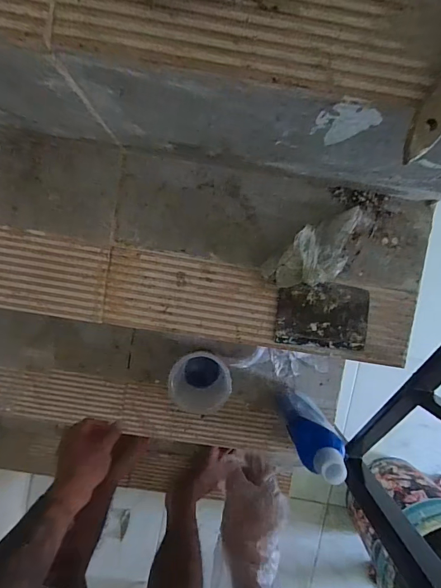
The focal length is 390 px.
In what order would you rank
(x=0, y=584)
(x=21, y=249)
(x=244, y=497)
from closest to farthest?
(x=0, y=584) → (x=244, y=497) → (x=21, y=249)

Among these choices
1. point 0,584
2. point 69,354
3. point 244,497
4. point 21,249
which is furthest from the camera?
point 69,354

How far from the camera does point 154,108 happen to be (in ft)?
1.151

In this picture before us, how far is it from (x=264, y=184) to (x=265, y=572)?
44.4 centimetres

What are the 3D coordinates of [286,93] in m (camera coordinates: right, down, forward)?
(0.048, -0.145, 0.291)

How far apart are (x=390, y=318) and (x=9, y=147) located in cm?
52.3

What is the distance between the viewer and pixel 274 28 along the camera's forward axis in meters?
0.279

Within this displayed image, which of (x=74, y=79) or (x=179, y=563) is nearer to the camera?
(x=74, y=79)

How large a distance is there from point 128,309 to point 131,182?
159 mm

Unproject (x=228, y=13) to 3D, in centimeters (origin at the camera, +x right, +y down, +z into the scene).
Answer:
(0.6, -19.1, 27.7)

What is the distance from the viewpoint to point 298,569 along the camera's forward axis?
120.3 centimetres

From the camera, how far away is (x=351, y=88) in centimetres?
28.1

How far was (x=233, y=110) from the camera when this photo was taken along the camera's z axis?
1.088 ft

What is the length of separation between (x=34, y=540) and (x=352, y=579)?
1142 millimetres

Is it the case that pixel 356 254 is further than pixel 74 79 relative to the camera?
Yes

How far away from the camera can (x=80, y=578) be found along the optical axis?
1.825ft

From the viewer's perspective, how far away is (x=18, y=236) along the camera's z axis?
49.5 cm

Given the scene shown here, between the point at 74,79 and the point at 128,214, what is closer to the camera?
the point at 74,79

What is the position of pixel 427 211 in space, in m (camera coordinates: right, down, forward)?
(0.266, -0.106, 0.501)

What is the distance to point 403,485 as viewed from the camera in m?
0.994

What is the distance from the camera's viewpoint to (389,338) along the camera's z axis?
19.66 inches

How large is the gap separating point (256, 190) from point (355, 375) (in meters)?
0.840

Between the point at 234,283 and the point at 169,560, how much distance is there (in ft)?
2.102
